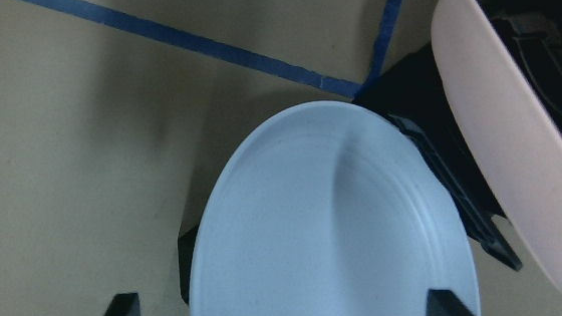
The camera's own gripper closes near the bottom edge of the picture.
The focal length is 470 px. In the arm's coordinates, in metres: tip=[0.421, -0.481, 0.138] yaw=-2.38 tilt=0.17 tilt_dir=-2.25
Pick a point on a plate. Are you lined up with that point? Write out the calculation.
Plate: pixel (331, 229)
Spot straight below the gripper: (245, 238)
Offset right in the image ≈ 0.055 m
Offset up in the image ≈ -0.007 m
Image right, in the arm's axes = (cos(yaw), sin(yaw)) = (cos(-2.38), sin(-2.38)) = (-0.724, -0.690)
Image up, in the arm's axes = (-sin(yaw), cos(yaw)) = (0.690, -0.724)
Move = offset right × image right + offset up × image up = 0.055 × (-0.724, -0.690) + (-0.007) × (0.690, -0.724) = (-0.045, -0.033) m
Target = tip + move = (0.421, -0.481) + (-0.045, -0.033) = (0.376, -0.514) m
Distance to move = √((-0.045)² + (-0.033)²) = 0.056 m
Lined up (within 0.02 m)? 0.056 ≥ 0.02, so no
